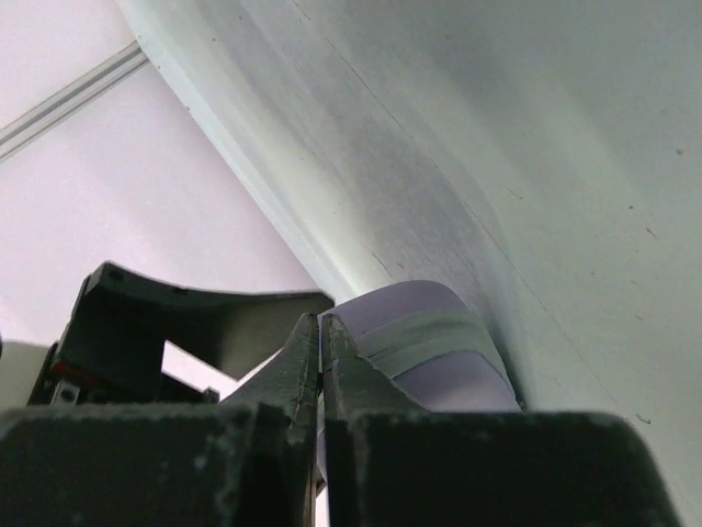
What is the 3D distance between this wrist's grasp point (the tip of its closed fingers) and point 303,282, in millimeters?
705

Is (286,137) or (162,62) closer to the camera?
(286,137)

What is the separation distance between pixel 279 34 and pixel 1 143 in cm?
80.5

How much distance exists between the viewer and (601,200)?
0.10 m

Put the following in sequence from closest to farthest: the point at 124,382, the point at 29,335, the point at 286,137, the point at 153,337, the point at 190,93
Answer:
the point at 124,382 → the point at 153,337 → the point at 286,137 → the point at 190,93 → the point at 29,335

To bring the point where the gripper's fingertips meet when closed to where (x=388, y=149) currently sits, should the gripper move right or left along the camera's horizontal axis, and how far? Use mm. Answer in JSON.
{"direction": "right", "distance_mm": 24}

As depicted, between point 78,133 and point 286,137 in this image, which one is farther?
point 78,133

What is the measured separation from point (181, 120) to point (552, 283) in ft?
2.69

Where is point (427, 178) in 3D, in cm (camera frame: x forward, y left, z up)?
(16.5, -2.6, 2.9)

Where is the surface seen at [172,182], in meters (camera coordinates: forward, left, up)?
(0.822, 0.318, 0.144)

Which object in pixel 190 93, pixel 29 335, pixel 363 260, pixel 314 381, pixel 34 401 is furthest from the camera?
pixel 29 335

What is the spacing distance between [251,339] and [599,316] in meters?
0.19

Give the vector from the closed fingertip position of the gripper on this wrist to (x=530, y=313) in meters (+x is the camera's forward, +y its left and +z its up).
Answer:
(0.016, -0.071, 0.001)

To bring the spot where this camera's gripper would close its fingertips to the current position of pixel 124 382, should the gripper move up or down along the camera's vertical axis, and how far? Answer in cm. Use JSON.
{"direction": "down", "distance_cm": 3.9}

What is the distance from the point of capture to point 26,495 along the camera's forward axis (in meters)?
0.03

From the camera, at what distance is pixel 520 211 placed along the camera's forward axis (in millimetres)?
128

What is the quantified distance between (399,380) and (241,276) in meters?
0.72

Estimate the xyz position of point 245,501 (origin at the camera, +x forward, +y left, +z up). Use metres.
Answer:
(0.030, 0.007, -0.015)

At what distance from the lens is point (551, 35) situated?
0.08m

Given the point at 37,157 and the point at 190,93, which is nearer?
the point at 190,93

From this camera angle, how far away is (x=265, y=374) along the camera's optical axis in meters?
0.09

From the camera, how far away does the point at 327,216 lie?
0.36 metres

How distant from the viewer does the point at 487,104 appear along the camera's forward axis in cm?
11.1

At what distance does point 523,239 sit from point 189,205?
2.537 feet

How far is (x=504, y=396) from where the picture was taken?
16.7cm

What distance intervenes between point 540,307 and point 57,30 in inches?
29.66

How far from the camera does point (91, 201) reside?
31.46 inches
